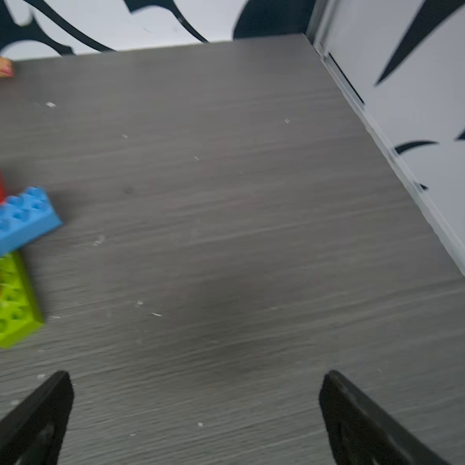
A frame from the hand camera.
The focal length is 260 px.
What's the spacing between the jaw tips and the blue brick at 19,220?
~207 millimetres
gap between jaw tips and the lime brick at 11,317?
~186 millimetres
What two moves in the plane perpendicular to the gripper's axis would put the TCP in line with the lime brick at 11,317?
left: 150 millimetres / down: 58 millimetres
